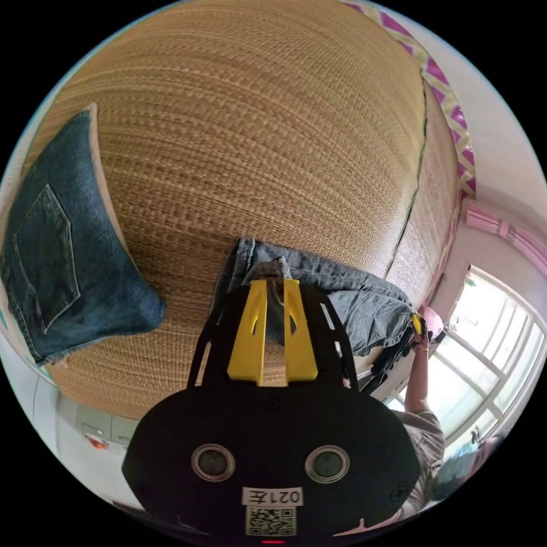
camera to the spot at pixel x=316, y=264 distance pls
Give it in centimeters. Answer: 30.3 cm or so.
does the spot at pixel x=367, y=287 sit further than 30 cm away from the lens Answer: yes
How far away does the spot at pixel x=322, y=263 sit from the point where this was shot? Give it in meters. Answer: Maybe 0.310 m.
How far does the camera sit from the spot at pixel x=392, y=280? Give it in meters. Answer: Looks like 0.456 m.
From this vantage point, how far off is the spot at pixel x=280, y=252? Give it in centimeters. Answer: Its depth is about 26.3 cm.
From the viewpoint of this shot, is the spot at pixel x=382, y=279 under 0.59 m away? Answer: yes
